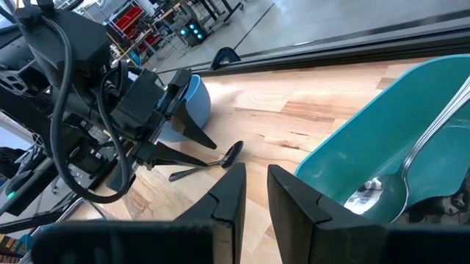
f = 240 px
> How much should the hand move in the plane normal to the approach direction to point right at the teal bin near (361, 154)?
3.6 inches right; 1.1 inches down
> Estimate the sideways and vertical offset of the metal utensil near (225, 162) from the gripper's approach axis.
0.9 inches left; 4.0 inches down
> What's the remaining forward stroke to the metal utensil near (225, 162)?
roughly 8.1 inches
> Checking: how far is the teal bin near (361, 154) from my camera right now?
roughly 7.5 inches
